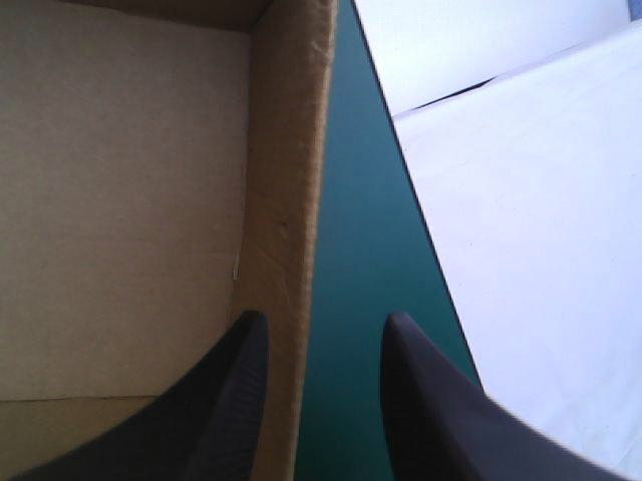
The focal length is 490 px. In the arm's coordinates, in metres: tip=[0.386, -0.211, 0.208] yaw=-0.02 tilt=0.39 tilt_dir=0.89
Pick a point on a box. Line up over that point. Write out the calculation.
Box: at (164, 122)
Going straight down, the gripper lands at: (256, 261)
Offset right in the image ≈ -0.046 m
Offset up in the image ≈ 0.068 m
Image right, in the arm's axes = (cos(yaw), sin(yaw)) = (cos(-0.02), sin(-0.02)) = (1.000, -0.020)
Image up, in the arm's axes = (-sin(yaw), cos(yaw)) = (0.020, 1.000)
Move = offset right × image right + offset up × image up = -0.046 × (1.000, -0.020) + 0.068 × (0.020, 1.000) = (-0.045, 0.069) m
Goal = tip + move = (0.386, -0.211) + (-0.045, 0.069) = (0.341, -0.142) m
Distance to move = √((-0.045)² + 0.069²) = 0.082 m
Lined up before moving (within 0.02 m)? 0.082 ≥ 0.02, so no
